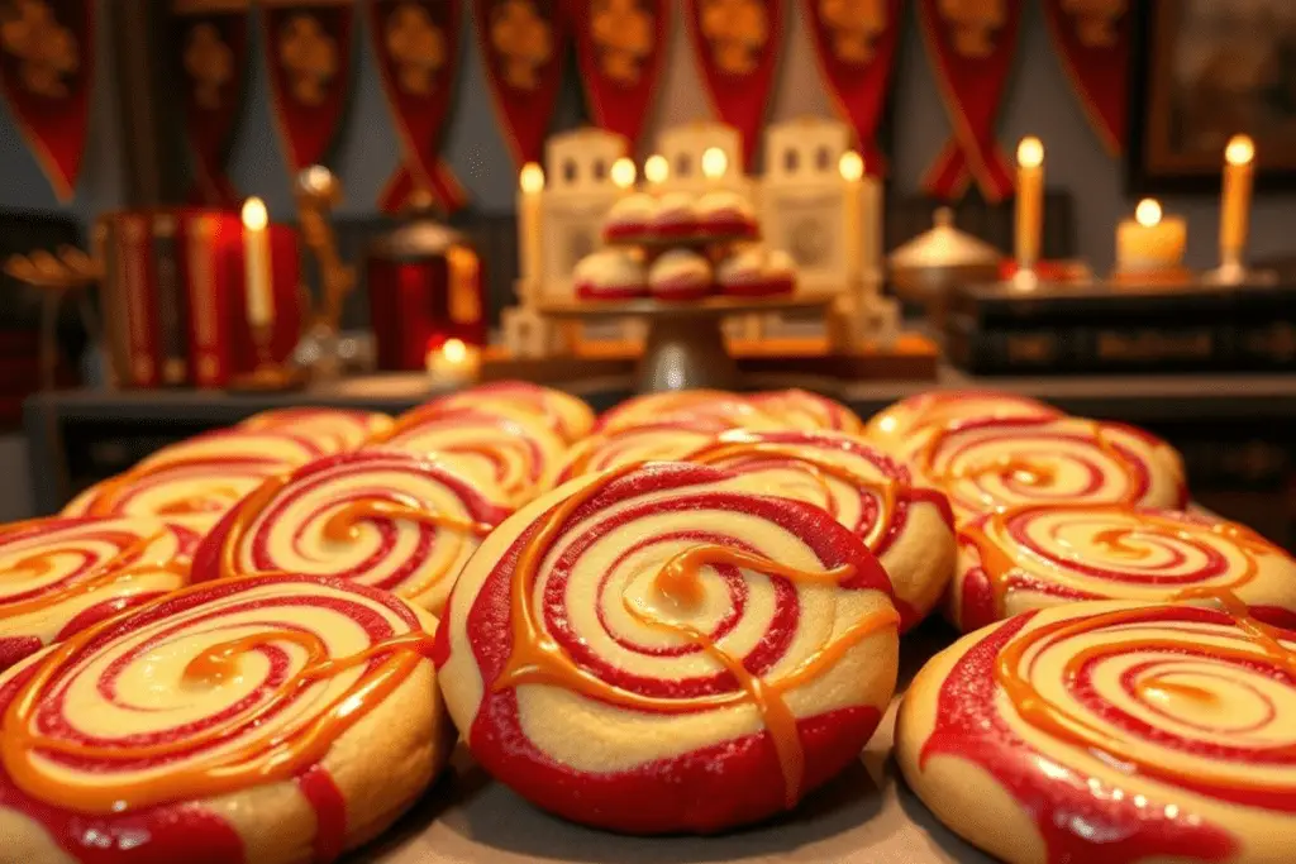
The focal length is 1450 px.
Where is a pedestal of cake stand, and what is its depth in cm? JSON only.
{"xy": [684, 335], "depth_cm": 118.5}
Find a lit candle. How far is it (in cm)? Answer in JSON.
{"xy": [530, 224], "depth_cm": 139.9}
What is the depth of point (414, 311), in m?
1.535
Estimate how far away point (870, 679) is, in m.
0.675
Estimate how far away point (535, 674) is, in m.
0.666
